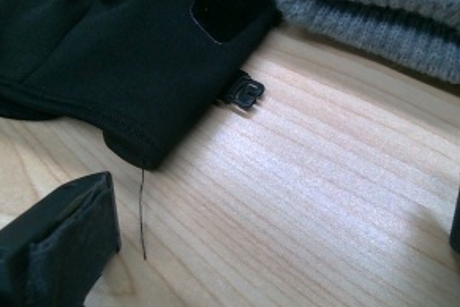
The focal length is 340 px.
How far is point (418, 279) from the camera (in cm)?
9.3
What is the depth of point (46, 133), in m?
0.112
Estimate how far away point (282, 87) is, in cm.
12.1
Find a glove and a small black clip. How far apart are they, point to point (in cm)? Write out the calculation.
Glove: pixel (456, 21), depth ≈ 10.0 cm
Small black clip: pixel (244, 89), depth ≈ 11.7 cm
Gap in the image plane ≈ 6.5 cm
Depth gap = 11.7 − 10.0 = 1.7 cm
Total distance = √(gap in the image plane² + depth gap²) = √(6.5² + 1.7²) = 6.7 cm
